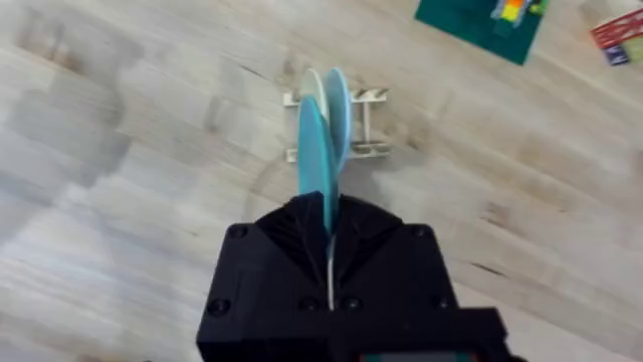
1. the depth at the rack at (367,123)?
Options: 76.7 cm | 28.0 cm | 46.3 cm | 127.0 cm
46.3 cm
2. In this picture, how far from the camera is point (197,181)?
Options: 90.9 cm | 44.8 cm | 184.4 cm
44.8 cm
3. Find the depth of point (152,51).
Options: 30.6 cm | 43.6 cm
43.6 cm
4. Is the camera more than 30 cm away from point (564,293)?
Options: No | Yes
Yes
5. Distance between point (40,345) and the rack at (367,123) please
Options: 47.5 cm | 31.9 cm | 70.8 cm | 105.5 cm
47.5 cm
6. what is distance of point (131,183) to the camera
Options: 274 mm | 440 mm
440 mm
